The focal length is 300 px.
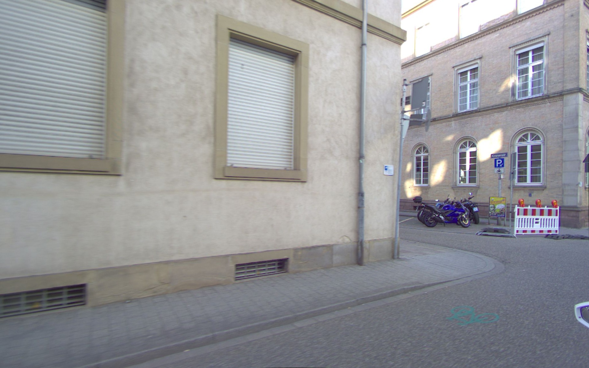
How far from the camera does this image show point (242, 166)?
15.7ft

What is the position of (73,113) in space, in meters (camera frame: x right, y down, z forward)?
(-2.79, -0.87, 3.77)

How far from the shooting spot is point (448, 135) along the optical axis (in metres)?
18.4

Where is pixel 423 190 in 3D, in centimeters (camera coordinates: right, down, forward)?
(831, 30, 1981)

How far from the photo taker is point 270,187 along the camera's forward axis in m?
5.10

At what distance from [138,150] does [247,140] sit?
5.45ft

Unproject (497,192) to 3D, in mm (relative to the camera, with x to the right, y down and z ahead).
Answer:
(10611, 298, 15987)

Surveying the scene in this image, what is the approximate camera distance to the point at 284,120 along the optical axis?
5.46 m

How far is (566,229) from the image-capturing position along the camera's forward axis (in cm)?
1227

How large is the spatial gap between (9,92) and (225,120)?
2.55 meters

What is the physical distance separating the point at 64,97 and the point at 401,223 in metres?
13.0

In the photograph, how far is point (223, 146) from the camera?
4.79 meters

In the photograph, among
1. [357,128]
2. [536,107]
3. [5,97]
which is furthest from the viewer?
[536,107]

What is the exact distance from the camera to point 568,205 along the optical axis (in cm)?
1346

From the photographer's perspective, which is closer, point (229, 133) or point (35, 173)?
point (35, 173)

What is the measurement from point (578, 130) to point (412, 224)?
29.1ft

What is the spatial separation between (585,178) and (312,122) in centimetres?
1455

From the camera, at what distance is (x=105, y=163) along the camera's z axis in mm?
3801

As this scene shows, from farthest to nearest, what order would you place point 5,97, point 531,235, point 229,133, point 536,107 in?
point 536,107
point 531,235
point 229,133
point 5,97

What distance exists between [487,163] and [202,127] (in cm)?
1685

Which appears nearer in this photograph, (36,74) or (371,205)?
(36,74)

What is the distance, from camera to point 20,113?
348 centimetres

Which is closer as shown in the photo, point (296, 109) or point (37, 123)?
point (37, 123)
